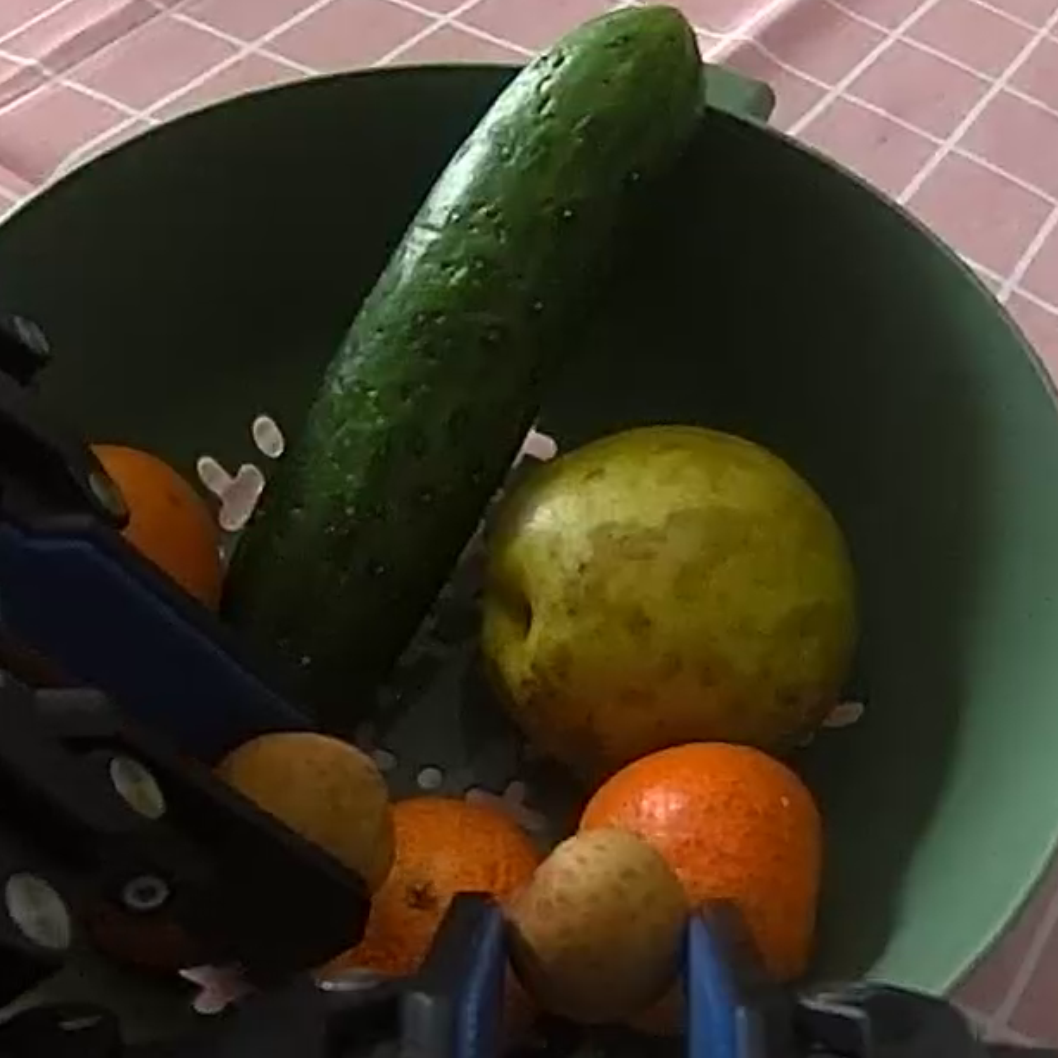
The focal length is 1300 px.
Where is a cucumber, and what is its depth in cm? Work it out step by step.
Location: (430, 390)
Edge pixels: (369, 295), (541, 390)
Span in pixels = sqrt((541 - 369)**2 + (390 - 295)**2) = 196 px
Physical span ~ 3.3 cm
Depth = focal length * physical span / span in pixels = 1300 * 3.3 / 196 = 21.9 cm
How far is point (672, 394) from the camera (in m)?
0.250
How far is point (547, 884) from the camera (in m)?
0.145
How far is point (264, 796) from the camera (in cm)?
16.4
